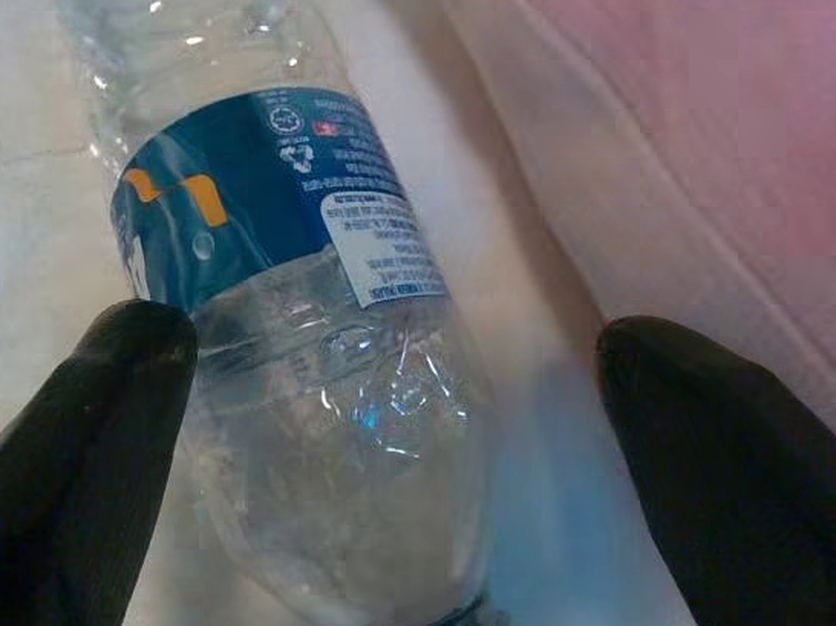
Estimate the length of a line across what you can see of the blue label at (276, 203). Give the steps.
Physical size ≈ 5.6 cm
Endpoints: (117, 229), (398, 184)
Apparent size = √((398 − 117)² + (229 − 184)²) = 285 px
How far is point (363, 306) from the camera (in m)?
0.10
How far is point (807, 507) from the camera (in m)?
0.06
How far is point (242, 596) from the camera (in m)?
0.13
